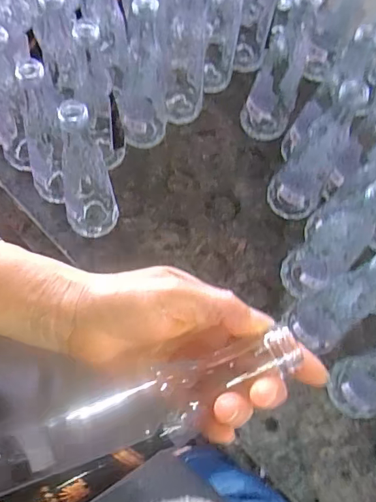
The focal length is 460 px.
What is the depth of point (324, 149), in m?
0.537
